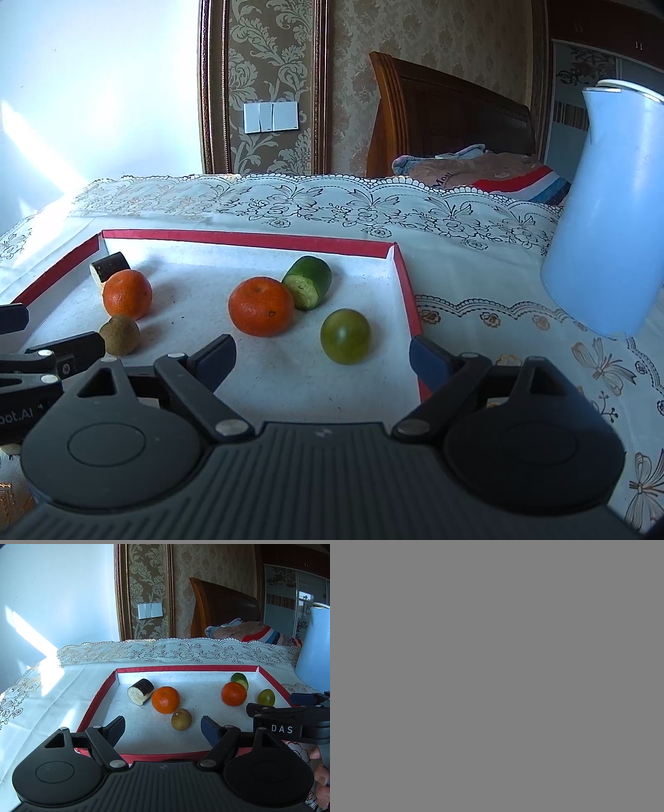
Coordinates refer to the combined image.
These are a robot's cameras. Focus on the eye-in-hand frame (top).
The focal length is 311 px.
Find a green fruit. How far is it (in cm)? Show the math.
Pixel: (345, 335)
Edge pixels: (345, 308), (345, 365)
Size in the image = 365 - 308 = 57 px
Actual size: about 3.5 cm
Depth = focal length * actual size / size in the image = 311 * 3.5 / 57 = 19.1 cm
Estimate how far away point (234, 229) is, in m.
0.359
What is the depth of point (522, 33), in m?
1.487
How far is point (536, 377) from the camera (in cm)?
7.0
